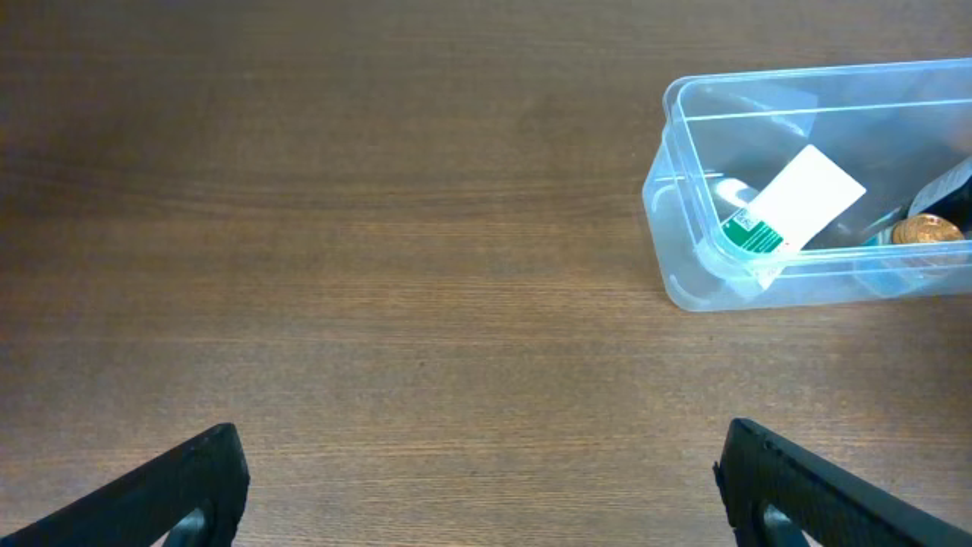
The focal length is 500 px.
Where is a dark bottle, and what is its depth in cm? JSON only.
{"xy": [943, 199], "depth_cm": 34.1}
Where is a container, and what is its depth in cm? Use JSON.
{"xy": [883, 114], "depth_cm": 35.0}
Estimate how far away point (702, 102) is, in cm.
32.0
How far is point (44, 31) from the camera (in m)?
0.461
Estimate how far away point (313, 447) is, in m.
0.305
